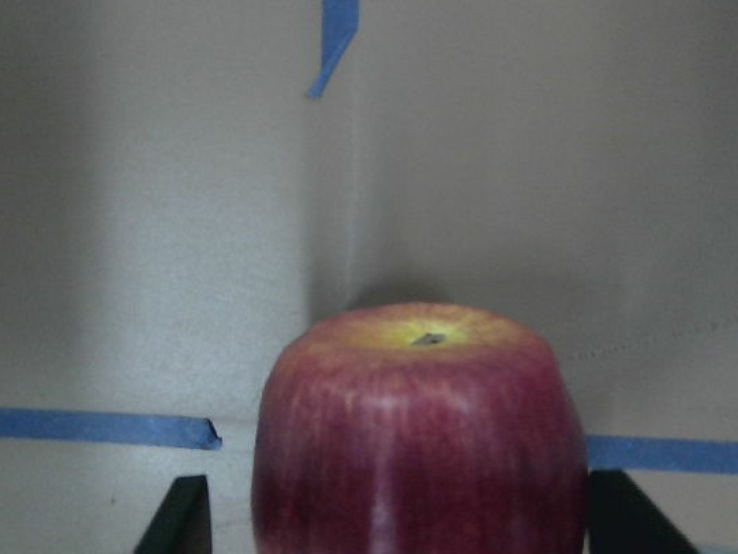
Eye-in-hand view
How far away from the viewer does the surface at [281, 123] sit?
Depth: 0.176 m.

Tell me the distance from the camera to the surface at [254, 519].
I'd estimate 0.144 m.

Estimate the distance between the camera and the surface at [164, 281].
The depth is 0.186 m.

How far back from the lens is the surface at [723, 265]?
Its depth is about 0.175 m.

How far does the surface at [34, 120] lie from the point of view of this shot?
Estimated at 0.181 m.

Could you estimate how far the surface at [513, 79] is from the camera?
The depth is 0.170 m.

